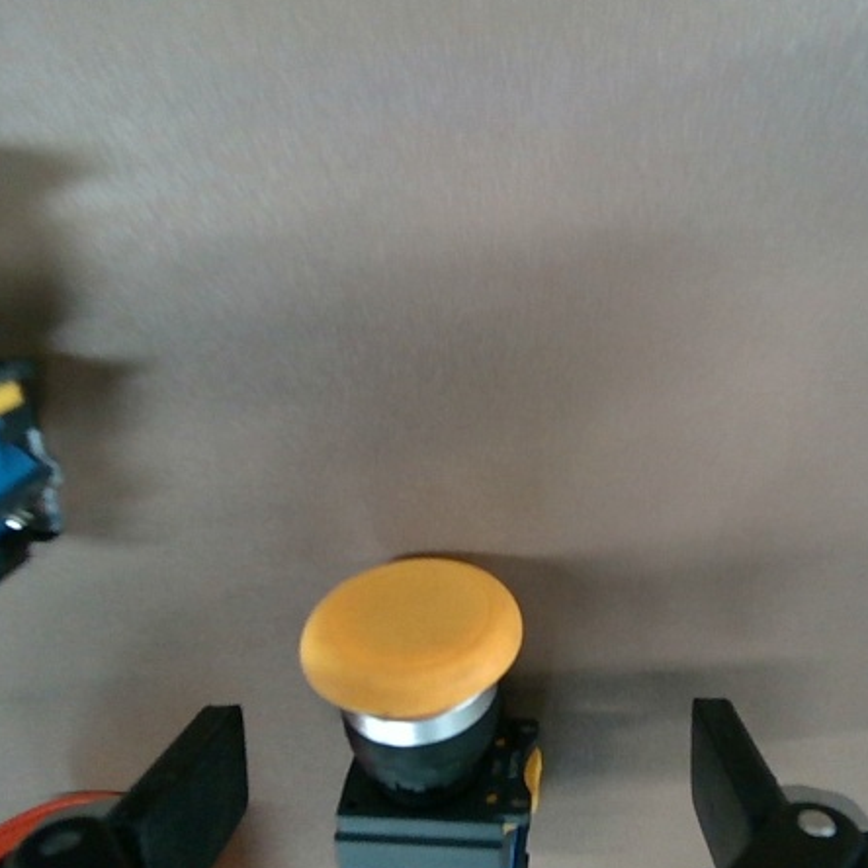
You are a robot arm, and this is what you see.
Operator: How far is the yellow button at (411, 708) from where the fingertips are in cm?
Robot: 4.5
